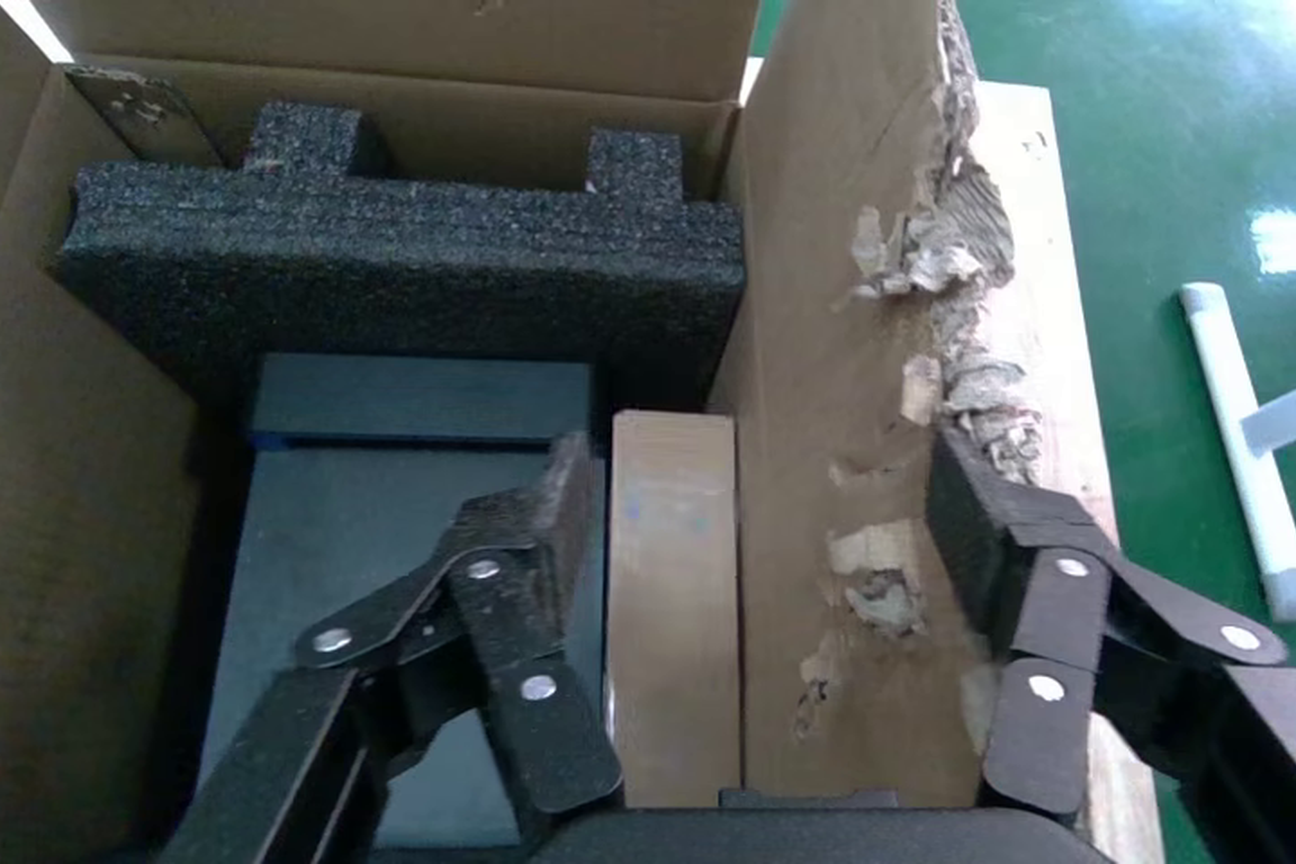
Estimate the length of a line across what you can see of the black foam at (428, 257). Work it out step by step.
Real span ≈ 26.5 cm
Opposite edges: (58, 260), (740, 255)
Span in pixels = √((740 − 58)² + (260 − 255)²) = 682 px
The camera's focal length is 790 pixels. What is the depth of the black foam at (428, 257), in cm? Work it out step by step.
Depth = focal length × real span ÷ span in pixels = 790 × 26.5 ÷ 682 = 30.7 cm
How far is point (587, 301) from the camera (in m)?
0.34
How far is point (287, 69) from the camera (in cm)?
33.3
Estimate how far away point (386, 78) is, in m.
0.34
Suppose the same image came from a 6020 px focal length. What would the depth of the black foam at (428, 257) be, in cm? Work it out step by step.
Depth = focal length × real span ÷ span in pixels = 6020 × 26.5 ÷ 682 = 233.9 cm
